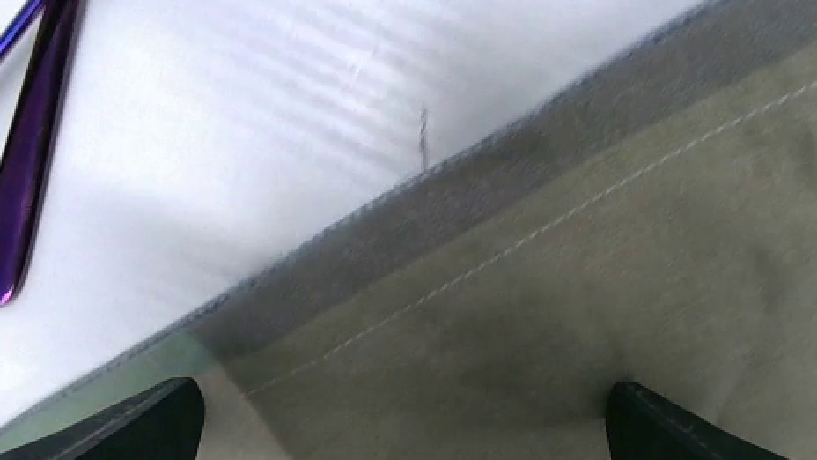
<question>quick check: the purple utensil at (0, 259) left or right of the tool tip</question>
<answer>left</answer>
<question>If the hand keeps moving straight where it points, how far until the fingertips are level with the purple utensil at (0, 259), in centimetres?</question>
<answer>2.1 cm</answer>
